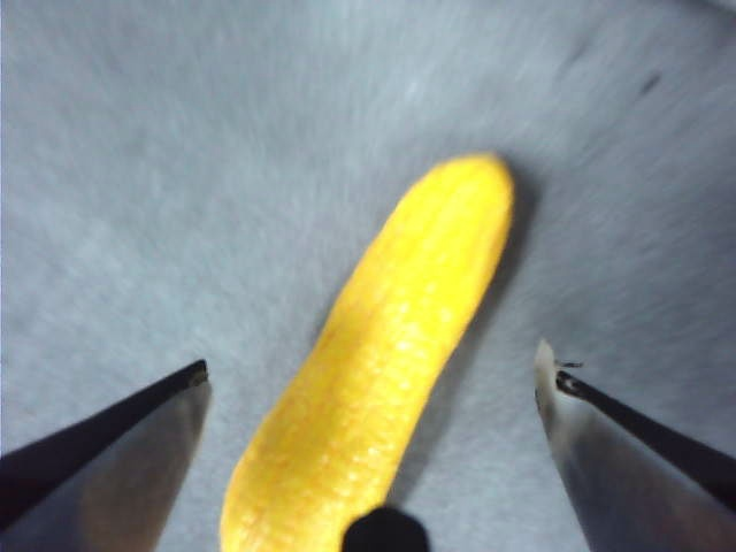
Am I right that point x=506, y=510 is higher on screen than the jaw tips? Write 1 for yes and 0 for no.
0.

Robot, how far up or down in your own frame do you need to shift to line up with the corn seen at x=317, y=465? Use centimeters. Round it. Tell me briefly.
It's 2 cm down.

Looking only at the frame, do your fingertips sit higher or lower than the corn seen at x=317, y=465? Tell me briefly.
In the frame, the fingertips appear higher than the corn seen at x=317, y=465.

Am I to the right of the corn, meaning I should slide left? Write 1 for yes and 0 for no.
1

